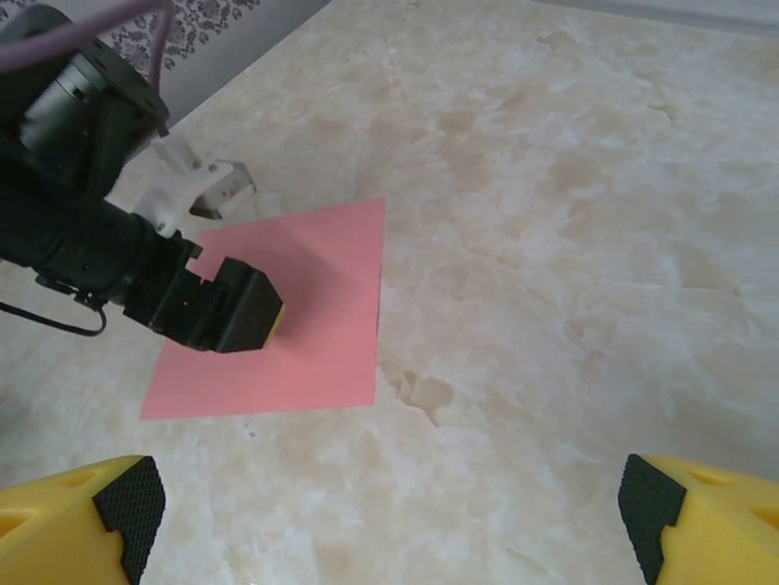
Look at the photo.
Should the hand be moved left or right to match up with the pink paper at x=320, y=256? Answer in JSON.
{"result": "left"}
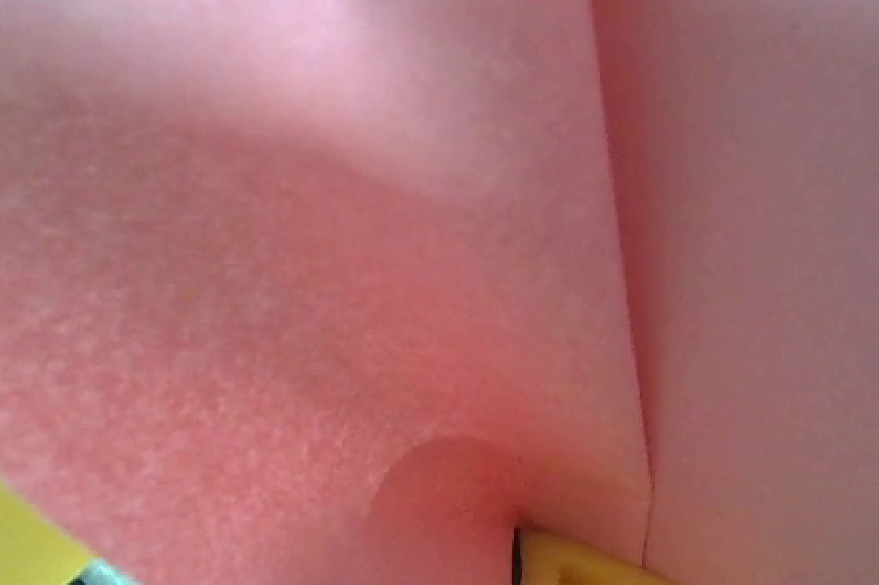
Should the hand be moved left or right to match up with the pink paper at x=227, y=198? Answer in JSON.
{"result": "left"}
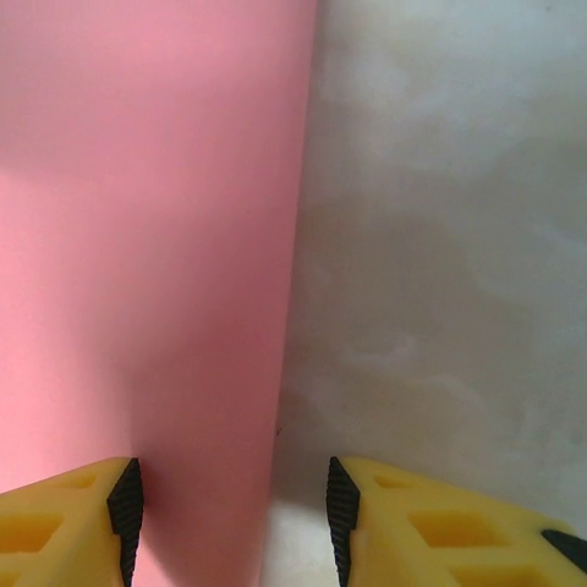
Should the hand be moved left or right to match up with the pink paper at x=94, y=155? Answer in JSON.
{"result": "left"}
